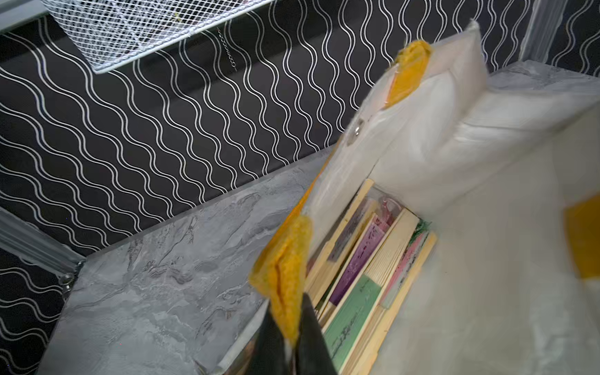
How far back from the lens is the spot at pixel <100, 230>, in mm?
512 mm

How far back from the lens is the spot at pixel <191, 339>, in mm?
340 mm

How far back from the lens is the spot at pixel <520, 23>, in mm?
506 mm

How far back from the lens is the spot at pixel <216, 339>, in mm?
331 mm

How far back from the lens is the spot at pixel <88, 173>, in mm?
434 mm

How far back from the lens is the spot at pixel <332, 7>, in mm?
389 mm

